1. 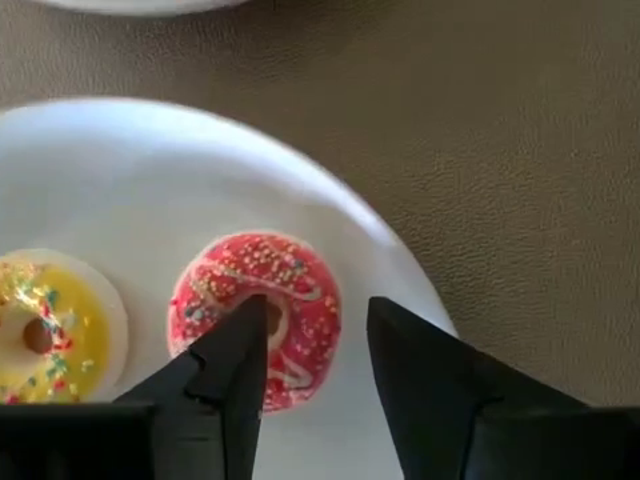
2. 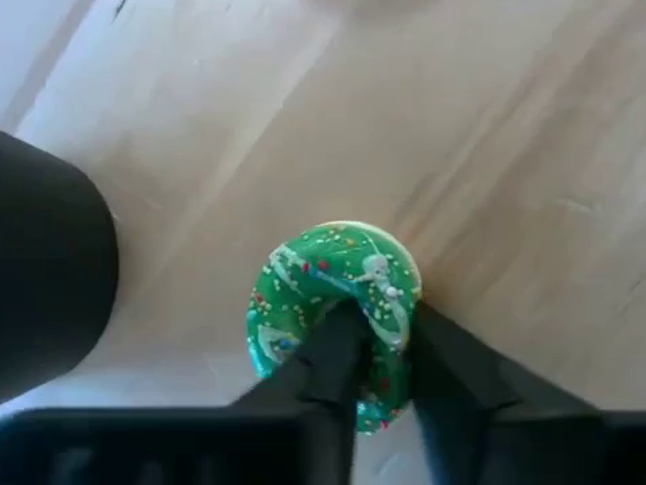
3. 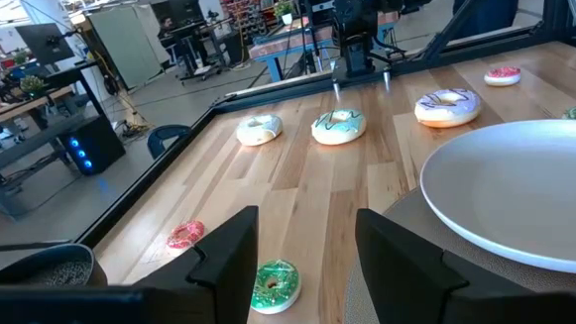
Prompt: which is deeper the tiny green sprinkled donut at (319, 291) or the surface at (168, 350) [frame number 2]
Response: The farther one is the surface at (168, 350).

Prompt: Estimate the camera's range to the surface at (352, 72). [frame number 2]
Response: 12.4 centimetres or so.

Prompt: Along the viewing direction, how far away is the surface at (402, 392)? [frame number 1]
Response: It's roughly 8.6 centimetres from the lens.

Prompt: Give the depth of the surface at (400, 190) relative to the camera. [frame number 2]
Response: That's 11.6 centimetres.

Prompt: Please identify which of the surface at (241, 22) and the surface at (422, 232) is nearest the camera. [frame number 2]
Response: Closer: the surface at (422, 232)

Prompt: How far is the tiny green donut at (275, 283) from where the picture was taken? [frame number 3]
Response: Close to 26.6 centimetres.

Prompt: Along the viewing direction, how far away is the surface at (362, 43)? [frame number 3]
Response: It's about 67.7 centimetres away.

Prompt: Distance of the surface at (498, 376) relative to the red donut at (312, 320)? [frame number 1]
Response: ~5.2 centimetres

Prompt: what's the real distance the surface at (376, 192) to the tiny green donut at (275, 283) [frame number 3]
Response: About 16.1 centimetres, straight-line.

